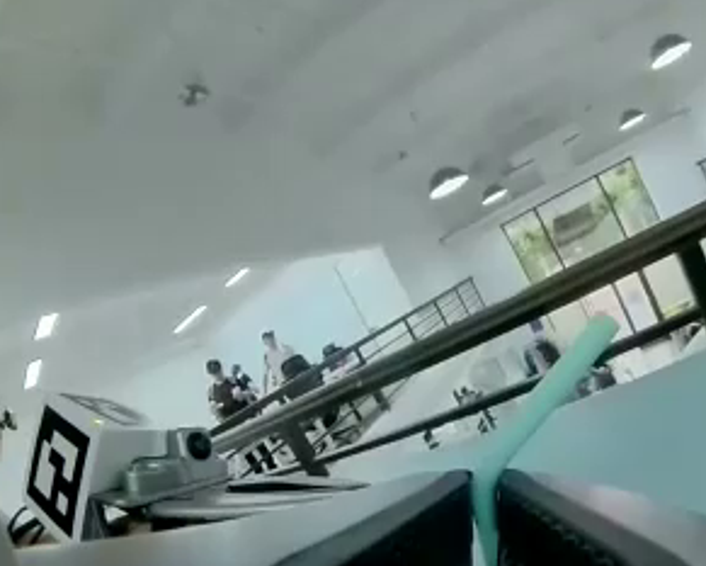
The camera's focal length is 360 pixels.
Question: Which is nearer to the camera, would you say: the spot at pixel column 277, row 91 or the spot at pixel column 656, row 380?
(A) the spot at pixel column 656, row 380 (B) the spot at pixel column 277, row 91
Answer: A

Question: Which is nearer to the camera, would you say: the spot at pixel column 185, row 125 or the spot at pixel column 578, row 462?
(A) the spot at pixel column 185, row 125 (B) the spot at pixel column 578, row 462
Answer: B

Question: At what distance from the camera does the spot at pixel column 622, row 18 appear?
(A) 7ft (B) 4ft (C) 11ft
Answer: C

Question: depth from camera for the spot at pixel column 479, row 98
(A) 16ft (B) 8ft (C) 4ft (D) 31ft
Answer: A

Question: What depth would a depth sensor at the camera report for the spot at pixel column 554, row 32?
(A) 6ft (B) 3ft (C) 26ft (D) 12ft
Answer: D

